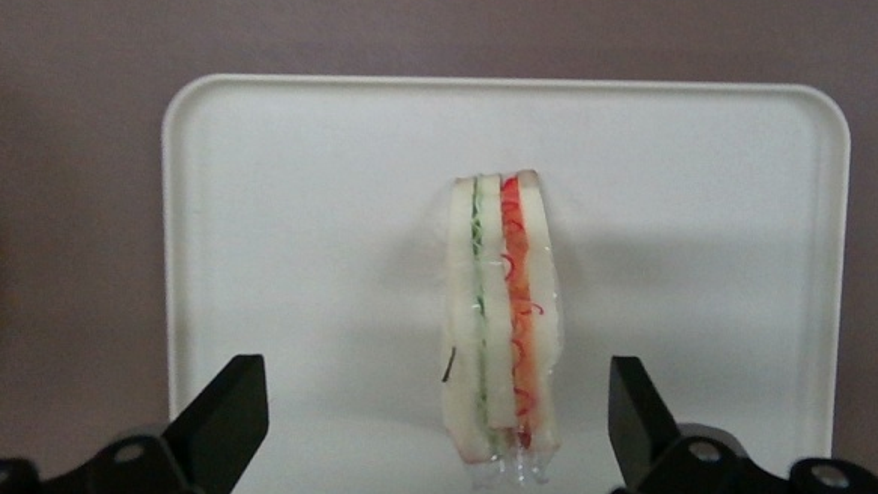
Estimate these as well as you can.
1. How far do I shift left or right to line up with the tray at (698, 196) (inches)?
5.2 inches right
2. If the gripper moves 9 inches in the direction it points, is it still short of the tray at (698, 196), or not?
No
